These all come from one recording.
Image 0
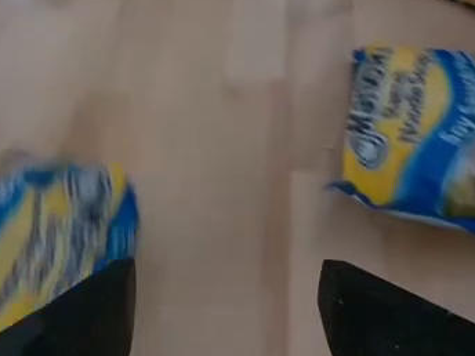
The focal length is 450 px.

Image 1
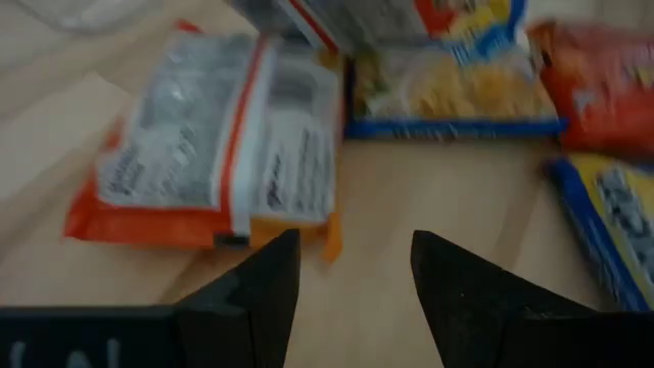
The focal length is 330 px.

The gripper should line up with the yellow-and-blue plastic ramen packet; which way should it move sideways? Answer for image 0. Right
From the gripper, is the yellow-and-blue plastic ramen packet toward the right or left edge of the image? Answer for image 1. Right
